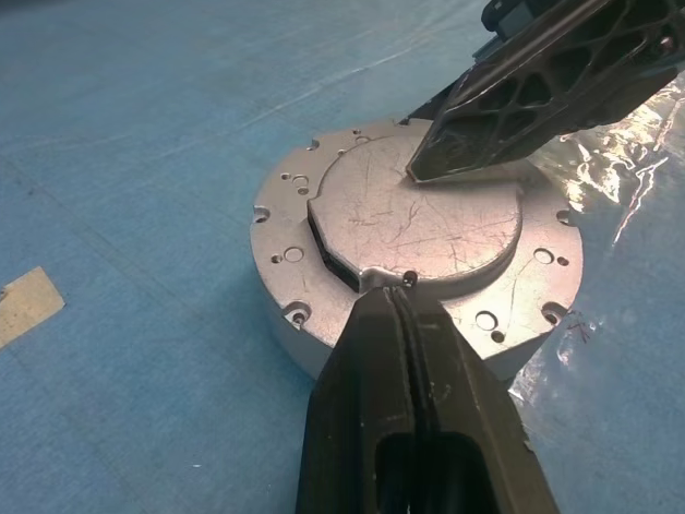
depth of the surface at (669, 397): 130 millimetres
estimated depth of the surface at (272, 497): 109 millimetres
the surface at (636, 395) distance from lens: 130 millimetres
